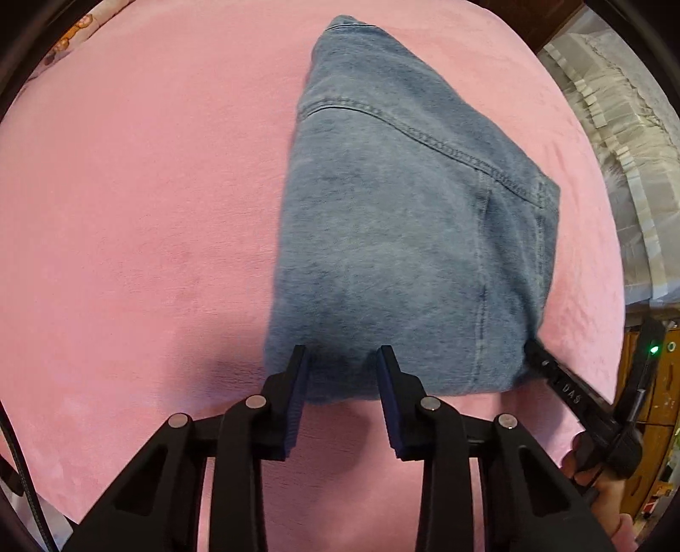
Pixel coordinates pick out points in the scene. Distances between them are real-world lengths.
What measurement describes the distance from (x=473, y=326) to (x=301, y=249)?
0.375 ft

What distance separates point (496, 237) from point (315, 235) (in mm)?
135

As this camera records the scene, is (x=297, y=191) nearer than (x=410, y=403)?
No

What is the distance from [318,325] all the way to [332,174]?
8.1 cm

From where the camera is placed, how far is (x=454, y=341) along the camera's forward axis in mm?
144

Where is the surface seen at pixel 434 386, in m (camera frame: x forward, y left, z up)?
(0.140, -0.055, -0.058)

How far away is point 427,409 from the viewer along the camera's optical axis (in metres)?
0.07

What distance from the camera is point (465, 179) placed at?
0.17 metres

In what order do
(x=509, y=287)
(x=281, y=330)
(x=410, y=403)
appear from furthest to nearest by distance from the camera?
(x=509, y=287), (x=281, y=330), (x=410, y=403)

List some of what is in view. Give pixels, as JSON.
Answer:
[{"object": "pink blanket", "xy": [140, 221]}]

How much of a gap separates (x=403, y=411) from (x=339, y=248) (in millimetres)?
82

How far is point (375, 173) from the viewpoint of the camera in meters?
0.14

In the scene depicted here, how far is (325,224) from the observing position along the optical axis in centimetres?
13.0

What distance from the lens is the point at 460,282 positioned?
148mm

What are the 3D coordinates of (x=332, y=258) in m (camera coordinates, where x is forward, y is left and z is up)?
(0.126, 0.005, 0.014)

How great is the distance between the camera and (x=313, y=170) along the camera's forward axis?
0.13m

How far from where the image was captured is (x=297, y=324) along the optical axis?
120 mm

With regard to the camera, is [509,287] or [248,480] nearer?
[248,480]
